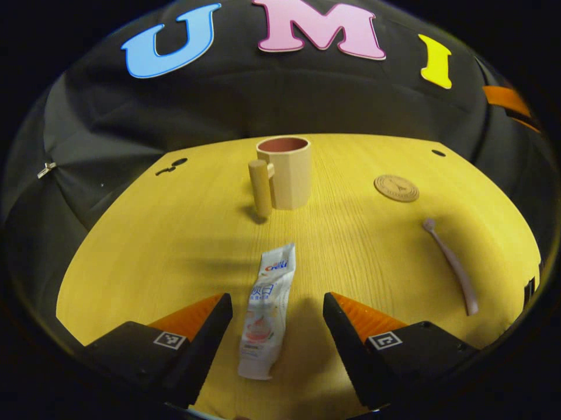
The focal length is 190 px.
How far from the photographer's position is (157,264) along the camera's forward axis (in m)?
0.22

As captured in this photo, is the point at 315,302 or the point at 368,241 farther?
the point at 368,241

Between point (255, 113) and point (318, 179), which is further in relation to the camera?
point (255, 113)

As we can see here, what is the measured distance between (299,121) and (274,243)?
0.45m

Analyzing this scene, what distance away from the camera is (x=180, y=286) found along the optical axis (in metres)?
0.19

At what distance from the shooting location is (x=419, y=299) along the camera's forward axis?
15.1 centimetres

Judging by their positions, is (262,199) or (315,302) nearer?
(315,302)

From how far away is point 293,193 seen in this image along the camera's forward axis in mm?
273

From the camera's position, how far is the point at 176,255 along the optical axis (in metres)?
0.23

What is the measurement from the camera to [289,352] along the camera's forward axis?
0.13 m

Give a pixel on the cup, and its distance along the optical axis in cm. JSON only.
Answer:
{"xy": [284, 172], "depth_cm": 24.7}

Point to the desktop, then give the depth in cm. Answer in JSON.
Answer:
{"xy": [168, 245], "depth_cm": 24.5}

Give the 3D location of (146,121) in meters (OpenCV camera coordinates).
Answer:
(-0.440, -0.338, 0.435)

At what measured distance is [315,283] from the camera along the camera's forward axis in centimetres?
19.1

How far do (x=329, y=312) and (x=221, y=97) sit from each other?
1.918 ft

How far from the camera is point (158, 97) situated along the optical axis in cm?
37.4

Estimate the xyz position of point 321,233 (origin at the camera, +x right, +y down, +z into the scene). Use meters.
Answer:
(0.055, 0.036, 0.246)

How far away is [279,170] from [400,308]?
0.813ft

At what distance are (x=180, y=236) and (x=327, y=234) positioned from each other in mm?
219

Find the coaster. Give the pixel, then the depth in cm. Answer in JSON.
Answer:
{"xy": [396, 188], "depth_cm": 30.7}

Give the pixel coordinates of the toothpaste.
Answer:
[266, 311]
